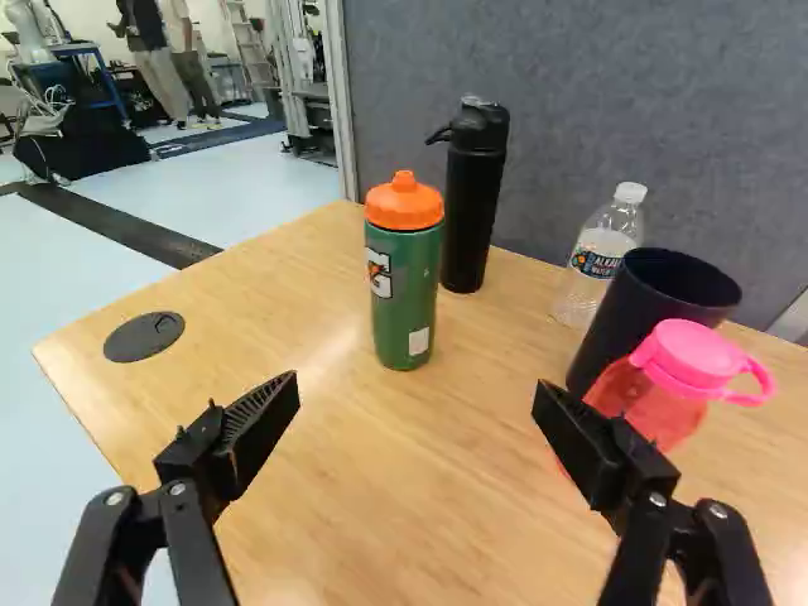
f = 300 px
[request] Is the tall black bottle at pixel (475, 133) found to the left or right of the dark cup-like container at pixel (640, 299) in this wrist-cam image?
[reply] Left.
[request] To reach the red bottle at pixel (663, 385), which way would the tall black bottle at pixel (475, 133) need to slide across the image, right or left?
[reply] Right.
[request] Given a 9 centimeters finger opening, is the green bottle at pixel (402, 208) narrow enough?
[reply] Yes.
